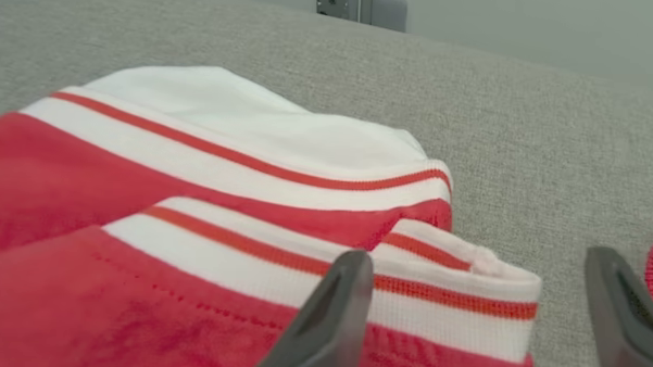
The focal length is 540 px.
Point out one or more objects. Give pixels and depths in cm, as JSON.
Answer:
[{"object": "garment", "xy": [33, 319], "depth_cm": 12.2}]

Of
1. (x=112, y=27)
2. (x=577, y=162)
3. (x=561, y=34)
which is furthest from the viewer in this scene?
(x=561, y=34)

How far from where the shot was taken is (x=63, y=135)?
18.7 centimetres

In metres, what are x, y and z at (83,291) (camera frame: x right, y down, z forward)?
(-0.050, 0.023, 0.125)

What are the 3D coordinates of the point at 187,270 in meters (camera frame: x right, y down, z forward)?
(-0.030, 0.020, 0.128)

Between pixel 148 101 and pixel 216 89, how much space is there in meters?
0.023

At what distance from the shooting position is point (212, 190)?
17.6cm

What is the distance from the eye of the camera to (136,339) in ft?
0.408

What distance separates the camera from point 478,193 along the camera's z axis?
23.0cm

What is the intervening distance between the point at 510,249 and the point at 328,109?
113 millimetres

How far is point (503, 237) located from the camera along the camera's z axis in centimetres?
21.2

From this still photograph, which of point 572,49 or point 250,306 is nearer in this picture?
point 250,306

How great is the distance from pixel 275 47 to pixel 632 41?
472 mm

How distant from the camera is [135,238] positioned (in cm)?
13.3

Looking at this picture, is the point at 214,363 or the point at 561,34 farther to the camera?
the point at 561,34

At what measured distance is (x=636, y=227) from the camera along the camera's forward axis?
0.218m

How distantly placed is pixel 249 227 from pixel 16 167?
8.4 cm

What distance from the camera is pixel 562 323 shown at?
0.181m
